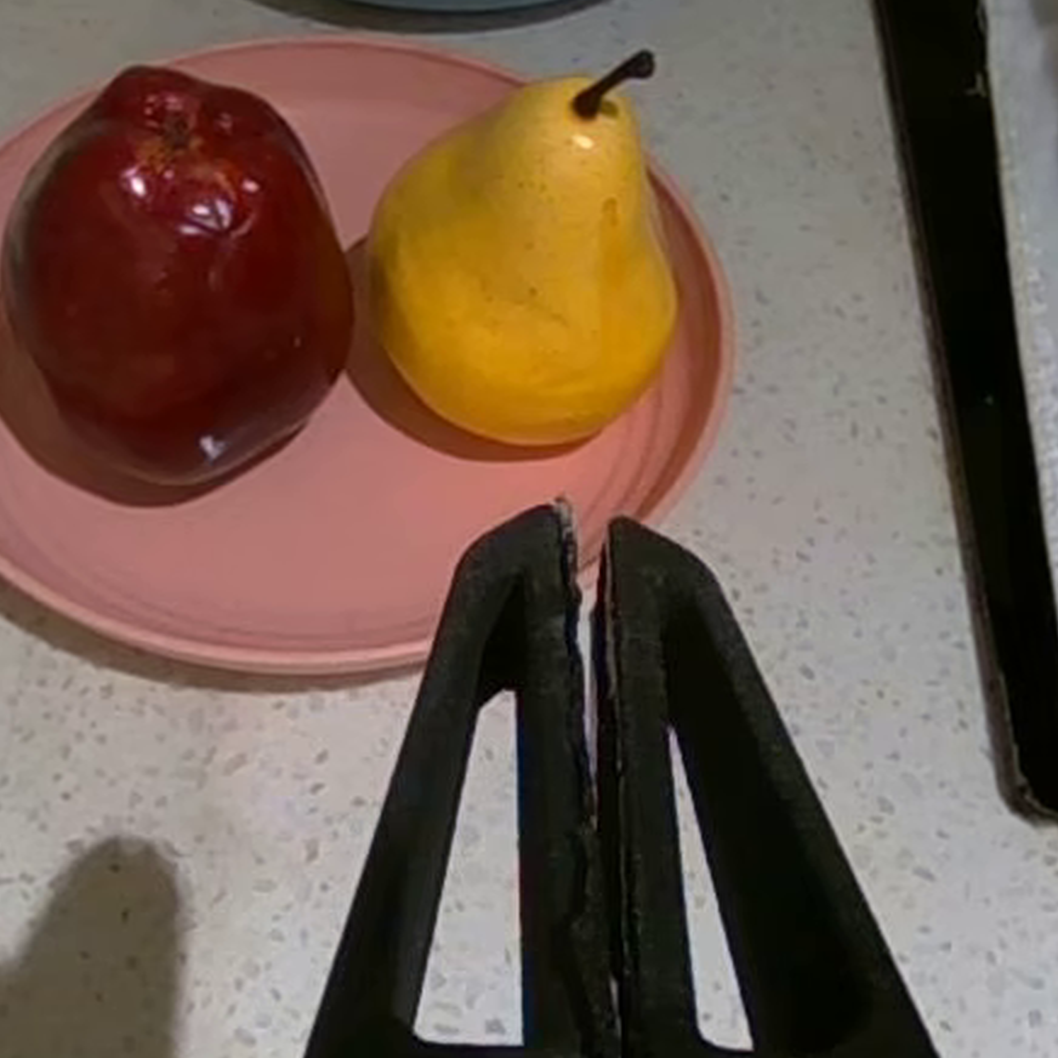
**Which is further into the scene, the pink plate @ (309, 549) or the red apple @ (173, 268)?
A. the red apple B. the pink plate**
B.

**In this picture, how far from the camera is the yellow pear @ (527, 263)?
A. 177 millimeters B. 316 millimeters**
B.

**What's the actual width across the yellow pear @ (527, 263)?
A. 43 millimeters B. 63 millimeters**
B.

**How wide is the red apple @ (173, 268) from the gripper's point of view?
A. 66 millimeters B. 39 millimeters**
A.

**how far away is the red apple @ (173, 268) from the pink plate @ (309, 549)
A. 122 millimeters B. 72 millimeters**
B.

